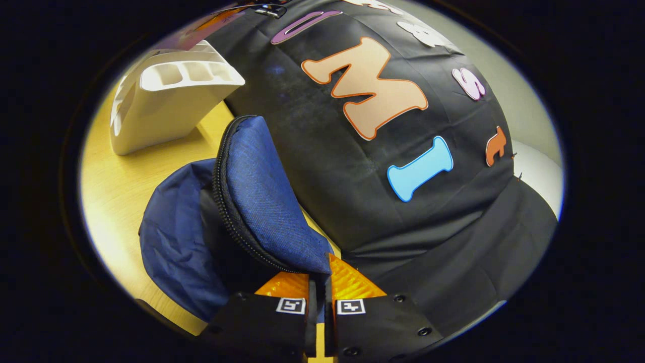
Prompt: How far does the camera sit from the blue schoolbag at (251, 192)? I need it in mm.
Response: Its depth is about 97 mm.

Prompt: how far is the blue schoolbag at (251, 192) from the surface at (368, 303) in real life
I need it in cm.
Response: 10.1 cm

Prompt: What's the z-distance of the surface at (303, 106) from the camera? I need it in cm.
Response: Roughly 48.8 cm from the viewpoint.

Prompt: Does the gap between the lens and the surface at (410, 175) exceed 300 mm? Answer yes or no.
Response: yes

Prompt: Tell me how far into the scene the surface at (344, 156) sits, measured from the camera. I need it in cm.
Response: About 53.8 cm.

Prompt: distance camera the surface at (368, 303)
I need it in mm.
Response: Maybe 61 mm.

